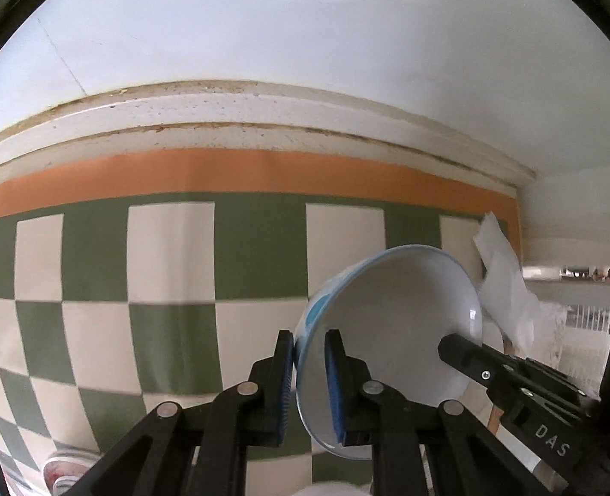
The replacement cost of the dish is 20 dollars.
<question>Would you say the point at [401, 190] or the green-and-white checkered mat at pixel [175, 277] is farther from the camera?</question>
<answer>the point at [401, 190]</answer>
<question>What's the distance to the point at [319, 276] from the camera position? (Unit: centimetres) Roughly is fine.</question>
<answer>about 22 cm</answer>
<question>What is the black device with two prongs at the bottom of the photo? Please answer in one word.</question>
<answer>Gripper</answer>
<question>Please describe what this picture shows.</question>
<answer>A black robotic gripper holds a pale, blue-rimmed dish at an angle above a green and off-white checkered surface with an orange border, beside a white wall.</answer>
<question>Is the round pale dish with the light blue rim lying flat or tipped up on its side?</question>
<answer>The dish is tipped up on its side.</answer>
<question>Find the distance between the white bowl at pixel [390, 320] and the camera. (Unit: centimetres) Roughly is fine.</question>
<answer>about 15 cm</answer>
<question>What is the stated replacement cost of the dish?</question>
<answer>The stated replacement cost of the dish is 20 dollars.</answer>
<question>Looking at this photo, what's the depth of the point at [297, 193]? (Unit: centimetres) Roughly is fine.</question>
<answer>about 23 cm</answer>
